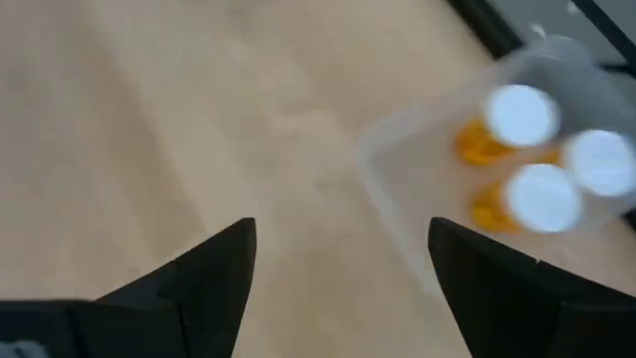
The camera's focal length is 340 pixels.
distance, fingertips to the white cap near <543, 196> - 17.4 centimeters
